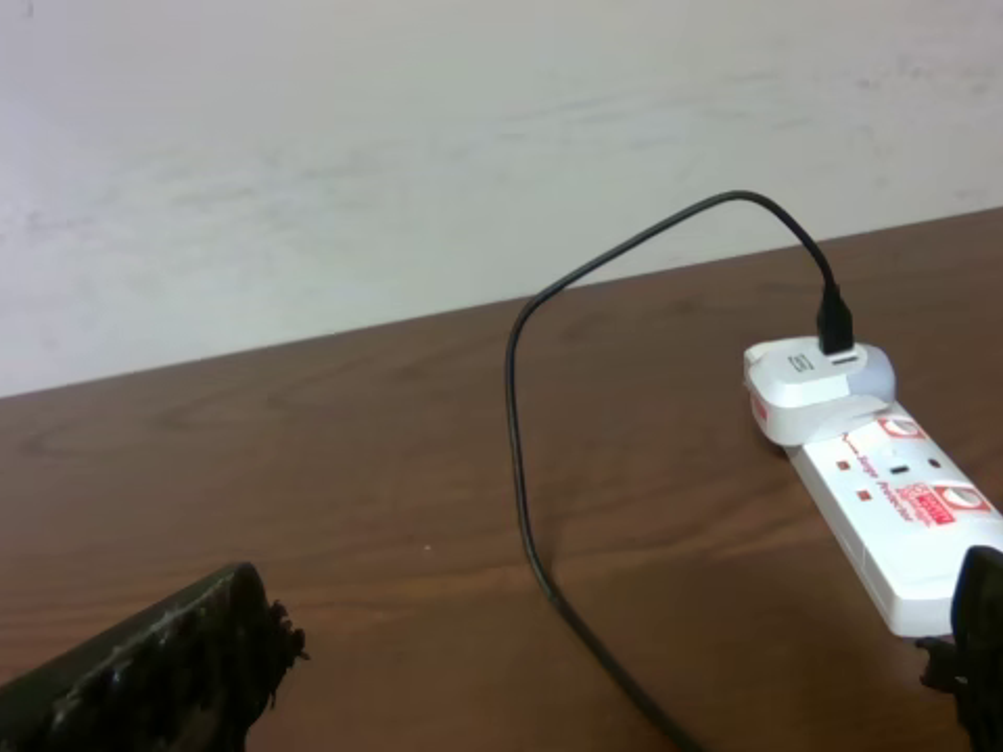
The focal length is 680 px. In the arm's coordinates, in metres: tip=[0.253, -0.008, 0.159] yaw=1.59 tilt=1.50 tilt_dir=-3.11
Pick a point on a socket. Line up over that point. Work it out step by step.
Socket: pixel (895, 512)
Spot straight below the gripper: below the picture
Gap right in the picture: about 0.106 m
Gap up in the picture: about 0.167 m
Picture right, in the arm's axes = (cos(yaw), sin(yaw)) = (cos(1.59), sin(1.59)) = (-0.019, 1.000)
Picture up, in the arm's axes = (-sin(yaw), cos(yaw)) = (-1.000, -0.019)
Move = gap right * picture right + gap up * picture up = 0.106 * (-0.019, 1.000) + 0.167 * (-1.000, -0.019) = (-0.169, 0.103) m
New position = tip + move = (0.253, -0.008) + (-0.169, 0.103) = (0.084, 0.095) m
Length of the move = sqrt((-0.169)^2 + 0.103^2) = 0.198 m
Lined up already (within 0.02 m)? 0.198 >= 0.02, so no
